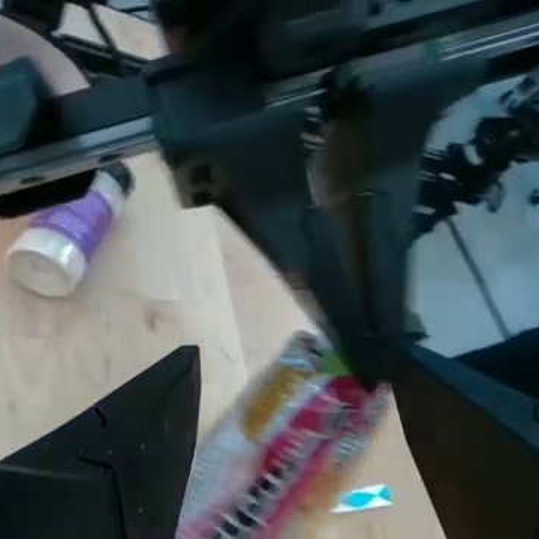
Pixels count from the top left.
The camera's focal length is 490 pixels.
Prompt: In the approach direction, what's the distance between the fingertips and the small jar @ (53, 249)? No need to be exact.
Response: About 19 centimetres along the axis.

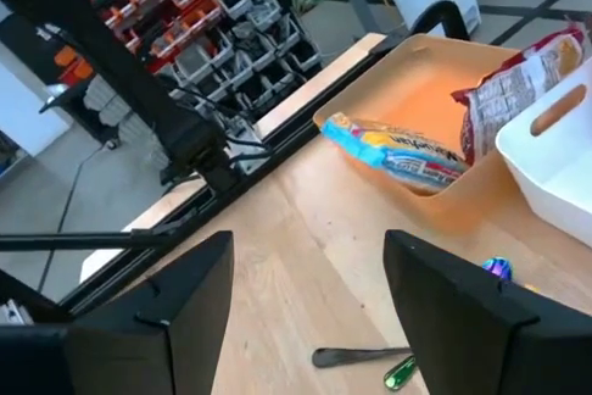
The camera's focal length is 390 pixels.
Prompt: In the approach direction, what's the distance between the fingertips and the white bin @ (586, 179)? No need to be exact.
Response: About 21 centimetres along the axis.

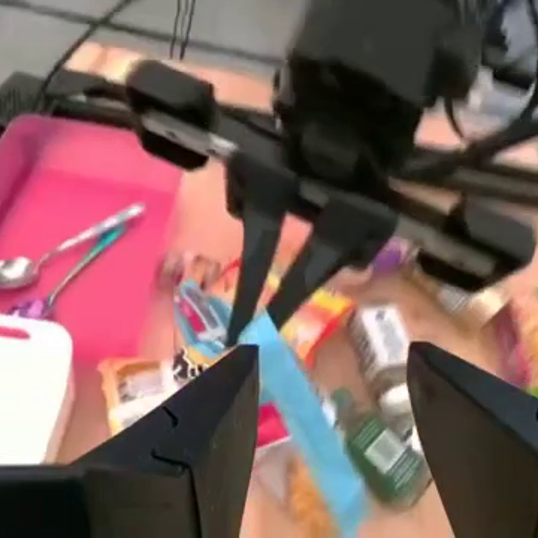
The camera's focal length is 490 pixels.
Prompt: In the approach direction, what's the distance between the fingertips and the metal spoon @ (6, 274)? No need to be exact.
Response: About 33 centimetres along the axis.

